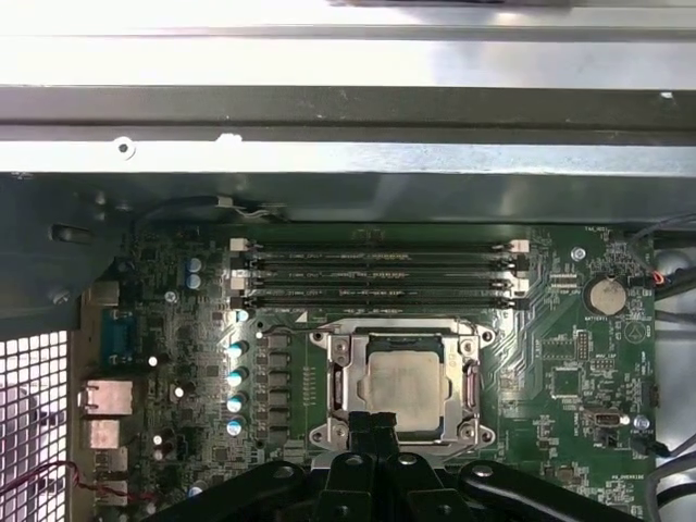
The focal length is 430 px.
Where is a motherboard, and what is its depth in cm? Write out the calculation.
Location: (504, 339)
Edge pixels: (103, 372), (654, 368)
Apparent span = √((654 − 103)² + (372 − 368)²) = 551 px
Real span ≈ 29.9 cm
Distance from the camera = focal length × real span ÷ apparent span = 430 × 29.9 ÷ 551 = 23.3 cm
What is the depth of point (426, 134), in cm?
9.2
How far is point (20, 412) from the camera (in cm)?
17.2
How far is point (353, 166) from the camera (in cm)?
9.2
